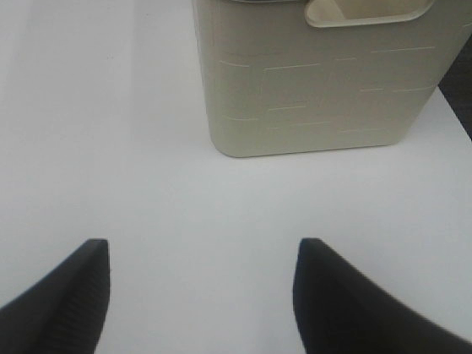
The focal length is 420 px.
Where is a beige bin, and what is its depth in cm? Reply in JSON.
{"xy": [311, 82], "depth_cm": 37.4}
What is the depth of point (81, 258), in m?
0.10
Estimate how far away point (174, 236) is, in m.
0.41
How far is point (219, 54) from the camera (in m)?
0.35
